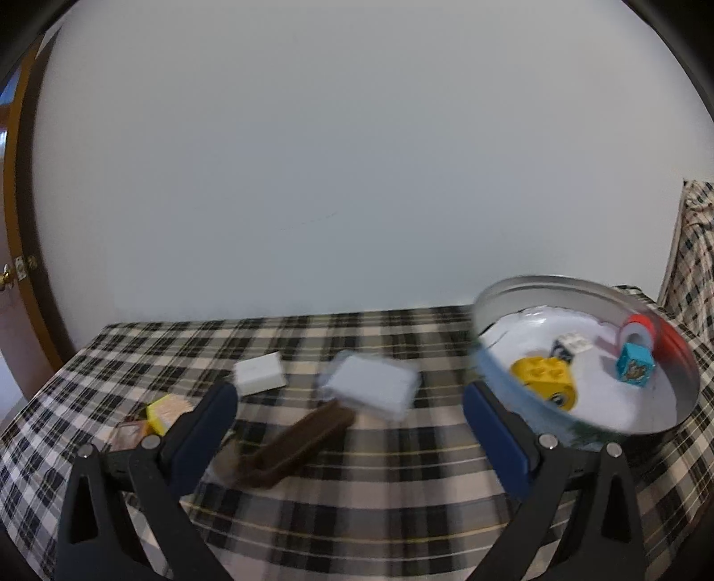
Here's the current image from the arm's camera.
In terms of distance to the camera, between pixel (496, 452) and pixel (213, 132) the larger belongs to pixel (213, 132).
Pixel (399, 164) lies at roughly 304 mm from the camera.
For pixel (217, 215) versus pixel (217, 364), closer to the camera is pixel (217, 364).
